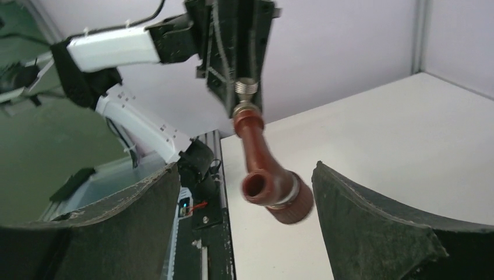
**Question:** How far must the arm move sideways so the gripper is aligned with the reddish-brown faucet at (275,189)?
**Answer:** right 0.6 inches

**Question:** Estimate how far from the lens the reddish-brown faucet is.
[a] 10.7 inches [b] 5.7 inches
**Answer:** [b]

